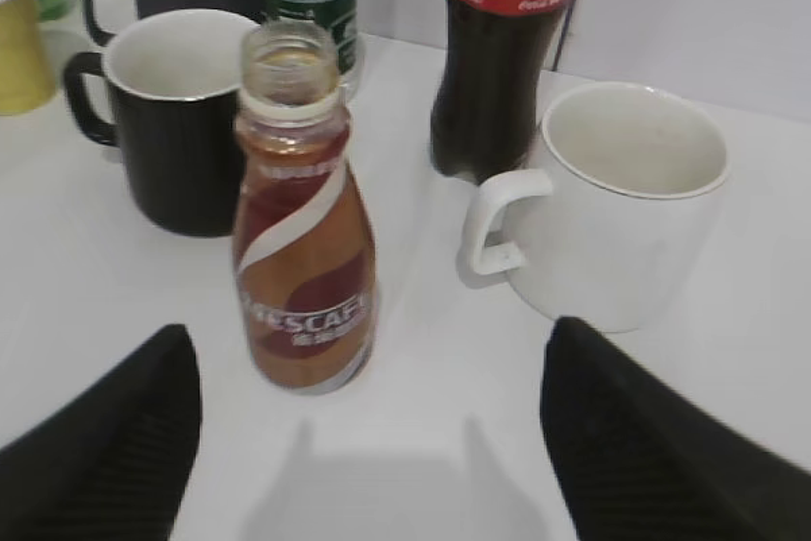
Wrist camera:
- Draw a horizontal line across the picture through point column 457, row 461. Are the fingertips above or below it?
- above
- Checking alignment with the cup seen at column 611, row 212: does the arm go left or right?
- right
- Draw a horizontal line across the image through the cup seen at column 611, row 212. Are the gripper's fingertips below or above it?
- below
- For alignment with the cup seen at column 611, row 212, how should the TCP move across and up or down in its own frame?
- right: 3.9 inches; down: 1.2 inches
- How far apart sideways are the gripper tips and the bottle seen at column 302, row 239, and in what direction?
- left: 0.9 inches
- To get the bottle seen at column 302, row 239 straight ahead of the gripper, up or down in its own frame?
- down
